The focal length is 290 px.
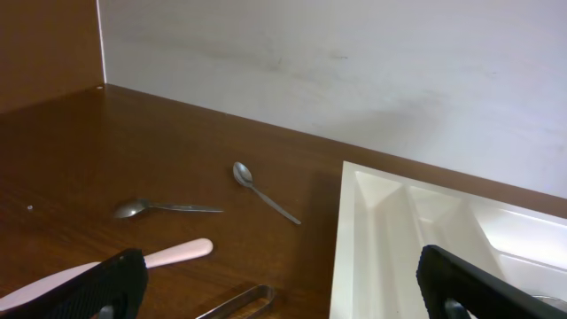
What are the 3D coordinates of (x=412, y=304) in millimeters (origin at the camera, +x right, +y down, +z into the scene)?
(125, 140, 278)

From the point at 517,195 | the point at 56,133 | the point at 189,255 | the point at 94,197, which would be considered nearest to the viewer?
the point at 189,255

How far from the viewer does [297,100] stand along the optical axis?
1.970ft

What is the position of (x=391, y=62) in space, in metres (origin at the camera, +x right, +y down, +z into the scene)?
(0.194, -0.178, 0.522)

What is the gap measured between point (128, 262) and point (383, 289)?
287mm

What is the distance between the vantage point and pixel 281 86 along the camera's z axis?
1.961ft

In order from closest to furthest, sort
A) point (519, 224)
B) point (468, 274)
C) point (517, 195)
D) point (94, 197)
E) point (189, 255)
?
point (468, 274)
point (189, 255)
point (94, 197)
point (519, 224)
point (517, 195)

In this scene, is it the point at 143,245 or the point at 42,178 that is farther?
the point at 42,178

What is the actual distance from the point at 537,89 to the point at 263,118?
19.69 inches

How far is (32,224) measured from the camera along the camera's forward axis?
0.30 meters

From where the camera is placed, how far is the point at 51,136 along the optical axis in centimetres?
45.6

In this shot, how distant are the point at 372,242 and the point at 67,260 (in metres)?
0.33

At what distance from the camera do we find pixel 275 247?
33.1 centimetres

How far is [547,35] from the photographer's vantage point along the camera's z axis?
0.45 m

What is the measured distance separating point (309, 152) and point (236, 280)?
0.31 meters

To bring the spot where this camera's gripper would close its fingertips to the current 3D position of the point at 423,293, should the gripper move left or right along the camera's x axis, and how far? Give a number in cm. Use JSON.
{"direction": "right", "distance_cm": 4.7}

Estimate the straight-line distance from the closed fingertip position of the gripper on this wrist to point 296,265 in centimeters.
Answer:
23.4

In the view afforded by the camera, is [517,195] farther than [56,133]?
Yes

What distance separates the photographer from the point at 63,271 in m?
0.26

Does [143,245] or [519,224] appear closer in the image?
[143,245]

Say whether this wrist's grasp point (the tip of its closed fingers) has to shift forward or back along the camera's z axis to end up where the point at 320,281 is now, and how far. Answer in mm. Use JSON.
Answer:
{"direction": "forward", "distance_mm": 206}

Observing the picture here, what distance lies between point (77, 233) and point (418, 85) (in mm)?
560

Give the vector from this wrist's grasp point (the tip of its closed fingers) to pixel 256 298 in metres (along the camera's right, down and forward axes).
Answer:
(-0.026, 0.097, 0.177)

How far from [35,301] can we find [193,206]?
31.4cm

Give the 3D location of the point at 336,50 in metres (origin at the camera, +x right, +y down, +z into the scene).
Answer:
(0.097, -0.206, 0.539)

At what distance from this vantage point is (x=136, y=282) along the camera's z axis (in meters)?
0.09

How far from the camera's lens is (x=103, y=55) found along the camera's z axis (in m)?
0.68
